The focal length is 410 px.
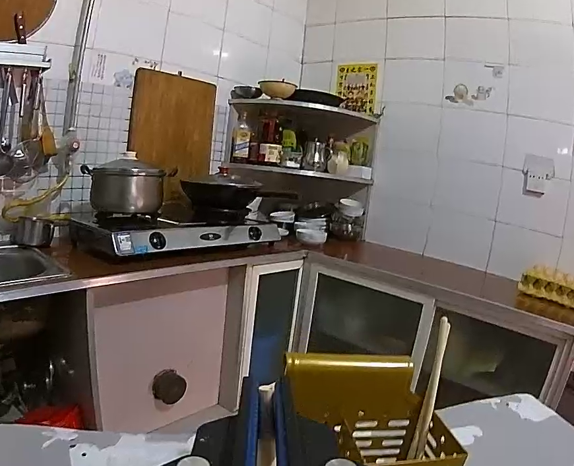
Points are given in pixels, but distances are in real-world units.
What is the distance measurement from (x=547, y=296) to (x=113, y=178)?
1.562 metres

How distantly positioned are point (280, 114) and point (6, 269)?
4.805ft

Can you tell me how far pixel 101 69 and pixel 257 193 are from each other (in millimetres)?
796

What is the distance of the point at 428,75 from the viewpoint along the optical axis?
184.7cm

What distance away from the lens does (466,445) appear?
0.423m

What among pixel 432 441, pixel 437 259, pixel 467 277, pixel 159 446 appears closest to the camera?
pixel 432 441

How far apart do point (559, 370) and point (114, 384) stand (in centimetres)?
137.1

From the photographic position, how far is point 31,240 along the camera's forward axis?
1.167 m

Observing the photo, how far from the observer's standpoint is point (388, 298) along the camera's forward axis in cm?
142.5

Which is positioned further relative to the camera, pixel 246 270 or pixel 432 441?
pixel 246 270

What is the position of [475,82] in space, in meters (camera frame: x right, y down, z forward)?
(0.889, -0.740, 1.702)

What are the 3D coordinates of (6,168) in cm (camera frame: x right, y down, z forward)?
(-90.2, -24.4, 109.3)

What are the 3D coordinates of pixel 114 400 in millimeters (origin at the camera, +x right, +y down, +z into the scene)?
(-518, 491, 1069)

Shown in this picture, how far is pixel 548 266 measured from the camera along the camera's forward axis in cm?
152.9

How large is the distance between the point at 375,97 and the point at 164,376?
1.670 meters

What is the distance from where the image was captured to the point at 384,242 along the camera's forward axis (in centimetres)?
204.2

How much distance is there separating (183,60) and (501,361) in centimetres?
175.0

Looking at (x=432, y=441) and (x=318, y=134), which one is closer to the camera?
(x=432, y=441)

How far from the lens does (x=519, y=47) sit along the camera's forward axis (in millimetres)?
1544

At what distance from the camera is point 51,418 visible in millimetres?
984

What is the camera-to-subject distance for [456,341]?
1.289 m

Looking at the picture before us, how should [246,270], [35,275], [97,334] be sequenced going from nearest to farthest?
[35,275] → [97,334] → [246,270]

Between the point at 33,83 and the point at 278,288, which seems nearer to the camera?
the point at 33,83
